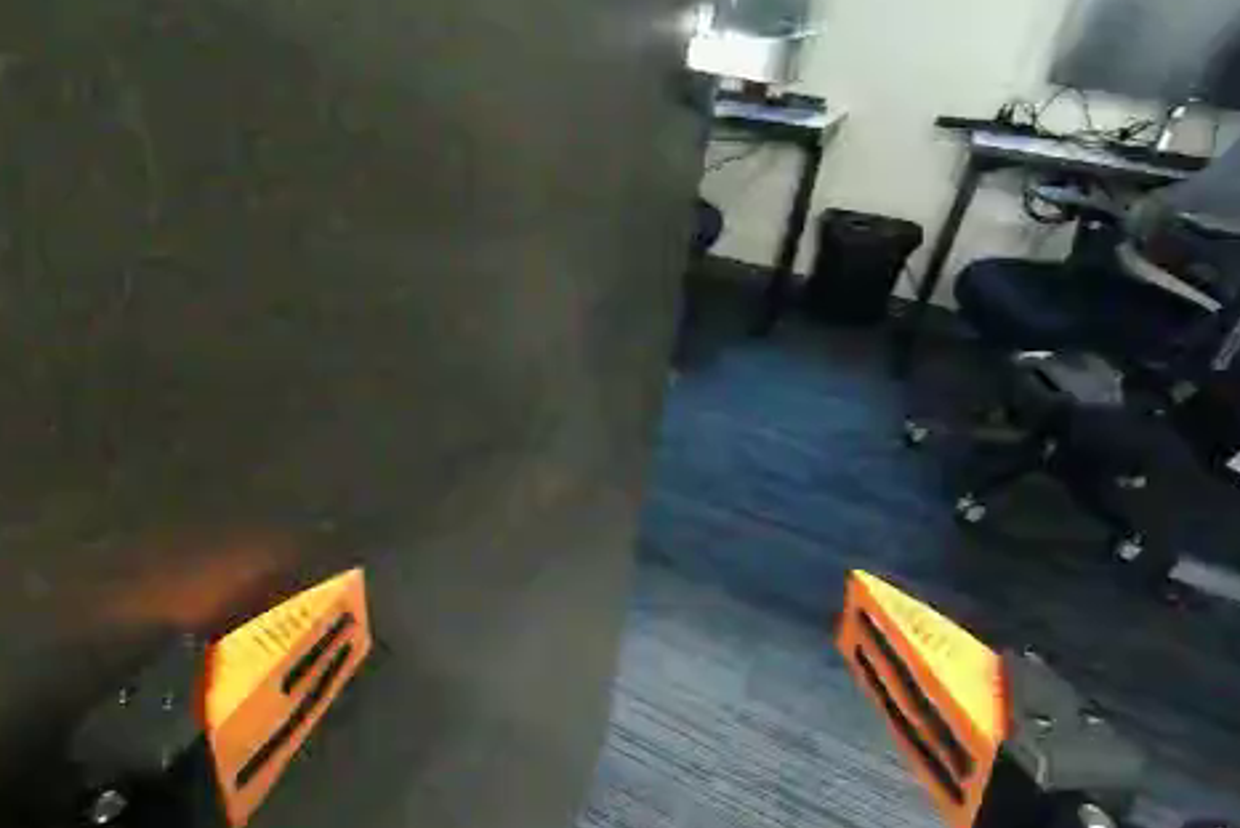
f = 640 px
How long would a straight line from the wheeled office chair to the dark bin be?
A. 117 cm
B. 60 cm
A. 117 cm
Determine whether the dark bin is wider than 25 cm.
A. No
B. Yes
B. Yes
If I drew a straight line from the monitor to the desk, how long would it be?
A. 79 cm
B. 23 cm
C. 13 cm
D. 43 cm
D. 43 cm
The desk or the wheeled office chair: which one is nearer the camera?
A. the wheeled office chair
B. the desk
A. the wheeled office chair
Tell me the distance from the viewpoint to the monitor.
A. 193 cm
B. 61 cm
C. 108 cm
A. 193 cm
